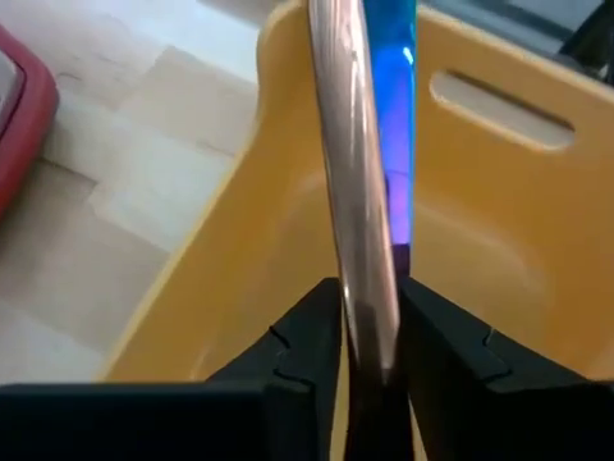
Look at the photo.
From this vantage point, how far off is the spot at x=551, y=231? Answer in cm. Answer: ~15.2 centimeters
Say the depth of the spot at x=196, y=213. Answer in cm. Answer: ~17.9 centimeters
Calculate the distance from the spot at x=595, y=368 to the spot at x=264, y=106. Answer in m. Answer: ~0.139 meters
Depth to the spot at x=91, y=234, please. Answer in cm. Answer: ~17.4 centimeters
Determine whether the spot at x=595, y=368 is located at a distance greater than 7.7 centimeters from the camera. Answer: Yes
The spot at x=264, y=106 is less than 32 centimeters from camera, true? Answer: Yes
